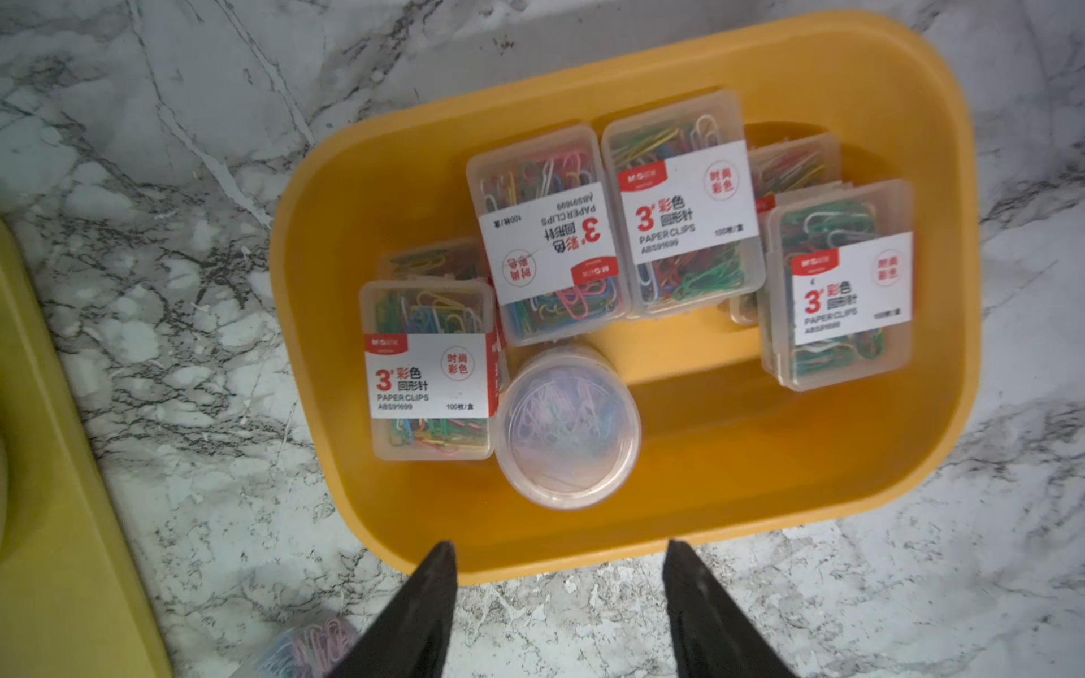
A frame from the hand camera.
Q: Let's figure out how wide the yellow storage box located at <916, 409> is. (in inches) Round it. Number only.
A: 6
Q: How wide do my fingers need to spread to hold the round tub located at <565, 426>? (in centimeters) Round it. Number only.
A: 6
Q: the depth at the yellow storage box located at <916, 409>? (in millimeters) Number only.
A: 146
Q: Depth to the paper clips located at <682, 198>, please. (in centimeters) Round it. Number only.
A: 13
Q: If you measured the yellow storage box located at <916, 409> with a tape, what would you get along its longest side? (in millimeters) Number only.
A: 232
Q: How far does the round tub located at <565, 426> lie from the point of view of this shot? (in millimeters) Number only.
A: 149
